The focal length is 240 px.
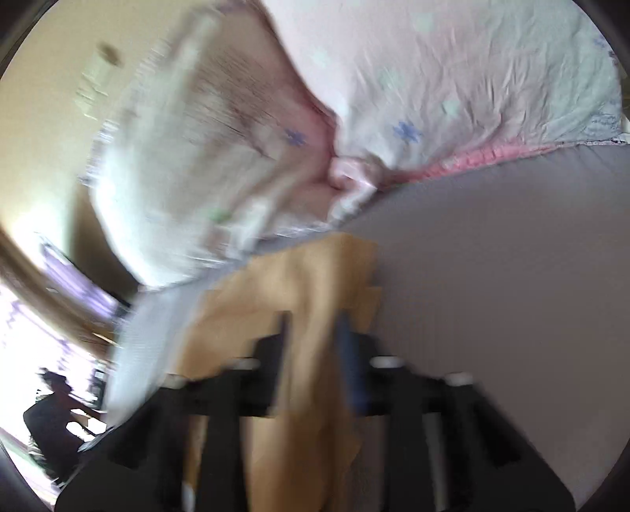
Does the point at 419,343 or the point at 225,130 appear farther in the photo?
the point at 225,130

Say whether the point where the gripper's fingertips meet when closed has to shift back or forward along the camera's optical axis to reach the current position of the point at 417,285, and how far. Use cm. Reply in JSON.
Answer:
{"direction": "forward", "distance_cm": 4.2}

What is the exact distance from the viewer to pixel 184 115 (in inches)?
8.37

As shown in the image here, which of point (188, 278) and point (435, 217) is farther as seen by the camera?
point (188, 278)

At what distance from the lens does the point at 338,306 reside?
139mm

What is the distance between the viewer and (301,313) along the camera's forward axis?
0.490 ft

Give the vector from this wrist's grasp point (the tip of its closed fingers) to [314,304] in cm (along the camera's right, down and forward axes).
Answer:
(0.0, -0.9, 1.6)

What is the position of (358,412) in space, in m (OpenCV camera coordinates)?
(0.014, 0.048, 0.065)

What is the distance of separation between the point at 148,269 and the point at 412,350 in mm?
454

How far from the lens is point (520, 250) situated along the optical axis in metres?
0.132

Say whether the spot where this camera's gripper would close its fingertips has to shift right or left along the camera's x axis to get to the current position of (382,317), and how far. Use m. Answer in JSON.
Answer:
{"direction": "right", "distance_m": 0.051}

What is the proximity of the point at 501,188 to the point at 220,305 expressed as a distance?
29.0 centimetres

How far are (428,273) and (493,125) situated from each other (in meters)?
0.175

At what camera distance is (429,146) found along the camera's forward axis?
0.686ft

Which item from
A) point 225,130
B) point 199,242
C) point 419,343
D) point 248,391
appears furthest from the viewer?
point 199,242

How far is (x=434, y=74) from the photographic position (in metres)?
0.139

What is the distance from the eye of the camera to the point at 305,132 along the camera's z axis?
25.4cm

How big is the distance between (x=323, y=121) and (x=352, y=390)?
278mm

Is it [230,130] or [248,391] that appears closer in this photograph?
[248,391]

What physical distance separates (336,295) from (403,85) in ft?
0.593

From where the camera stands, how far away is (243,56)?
0.188m

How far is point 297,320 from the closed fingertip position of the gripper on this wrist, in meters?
0.022

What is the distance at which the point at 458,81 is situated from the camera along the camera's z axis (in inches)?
5.36

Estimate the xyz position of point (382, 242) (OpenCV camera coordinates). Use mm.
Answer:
(62, -15, 213)

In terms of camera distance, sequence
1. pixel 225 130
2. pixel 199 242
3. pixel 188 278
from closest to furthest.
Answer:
1. pixel 225 130
2. pixel 199 242
3. pixel 188 278

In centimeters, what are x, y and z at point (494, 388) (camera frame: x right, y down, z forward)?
(11.0, 7.8, 10.0)

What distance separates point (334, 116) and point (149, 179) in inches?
9.83
